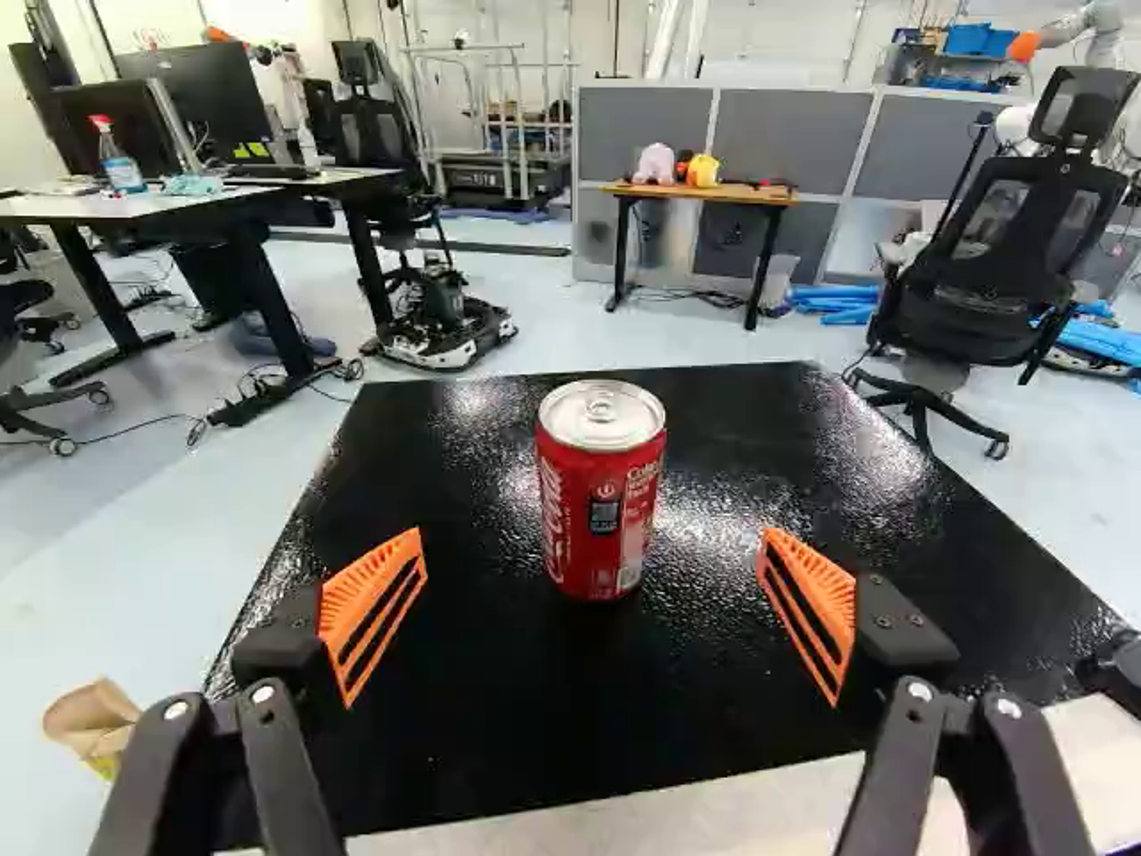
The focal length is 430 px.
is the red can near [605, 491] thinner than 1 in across no
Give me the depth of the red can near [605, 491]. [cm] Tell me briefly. The red can near [605, 491] sits 18.2 cm from the camera.
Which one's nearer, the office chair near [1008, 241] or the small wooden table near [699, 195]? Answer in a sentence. Of the office chair near [1008, 241] and the small wooden table near [699, 195], the one in front from the camera's view is the office chair.
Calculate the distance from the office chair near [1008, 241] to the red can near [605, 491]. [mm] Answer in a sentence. As the crow flies, the office chair near [1008, 241] to the red can near [605, 491] is 1731 mm.
